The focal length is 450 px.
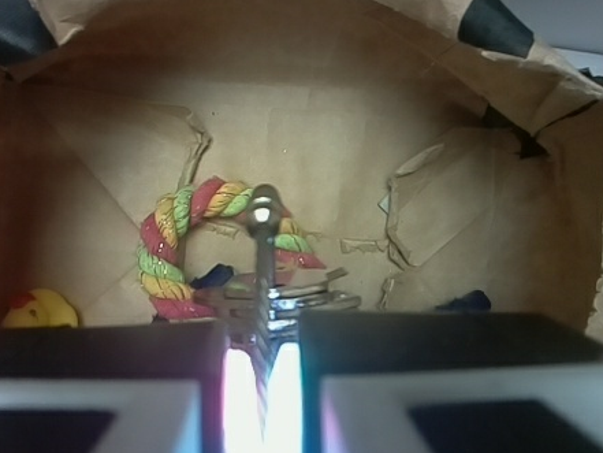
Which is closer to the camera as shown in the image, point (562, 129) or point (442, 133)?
point (562, 129)

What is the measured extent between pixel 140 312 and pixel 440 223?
0.152 metres

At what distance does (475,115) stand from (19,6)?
0.202 metres

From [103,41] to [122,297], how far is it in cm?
11.7

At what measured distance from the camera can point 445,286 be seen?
23.3 centimetres

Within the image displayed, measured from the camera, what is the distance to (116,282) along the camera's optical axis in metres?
0.205

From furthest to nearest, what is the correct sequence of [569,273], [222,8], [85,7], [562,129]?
[569,273] → [222,8] → [562,129] → [85,7]

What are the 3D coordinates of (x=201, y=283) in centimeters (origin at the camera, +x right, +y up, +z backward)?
(-4.5, -2.6, -20.4)

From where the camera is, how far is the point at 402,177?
0.744 ft

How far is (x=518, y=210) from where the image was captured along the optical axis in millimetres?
225

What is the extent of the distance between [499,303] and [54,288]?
21.5cm

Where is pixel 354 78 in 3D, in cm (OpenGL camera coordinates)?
(2.7, 7.2, -21.9)

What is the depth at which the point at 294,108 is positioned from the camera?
218 mm

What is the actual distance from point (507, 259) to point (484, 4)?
0.475 ft

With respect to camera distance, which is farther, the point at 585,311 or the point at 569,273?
the point at 569,273

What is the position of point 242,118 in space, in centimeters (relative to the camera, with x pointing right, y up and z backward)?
(-2.8, 5.2, -21.5)

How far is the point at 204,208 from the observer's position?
0.197 m

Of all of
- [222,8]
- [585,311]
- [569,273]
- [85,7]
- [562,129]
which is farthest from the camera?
[569,273]

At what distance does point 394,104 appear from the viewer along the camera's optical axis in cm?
22.5

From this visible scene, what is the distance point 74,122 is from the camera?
0.654ft

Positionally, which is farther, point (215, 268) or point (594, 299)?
point (215, 268)

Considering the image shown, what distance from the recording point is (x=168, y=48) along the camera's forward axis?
197 mm

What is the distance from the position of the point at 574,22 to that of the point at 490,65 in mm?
115
